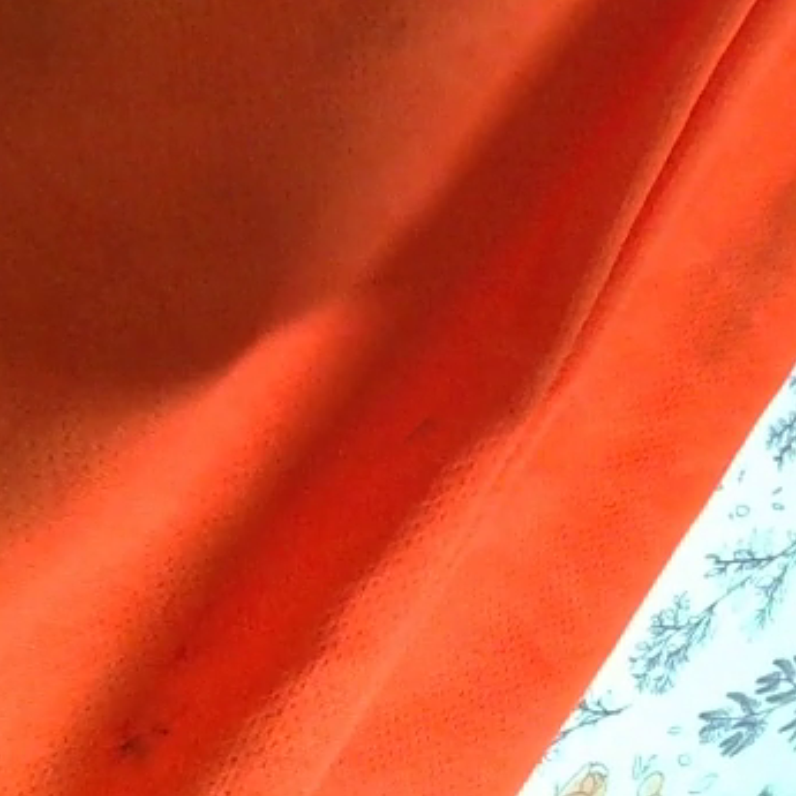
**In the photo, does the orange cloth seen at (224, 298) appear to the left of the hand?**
yes

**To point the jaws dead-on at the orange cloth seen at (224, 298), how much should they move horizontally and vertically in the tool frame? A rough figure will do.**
2 cm left and 4 cm up.

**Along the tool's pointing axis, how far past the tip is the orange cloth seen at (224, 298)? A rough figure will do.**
4 cm forward.

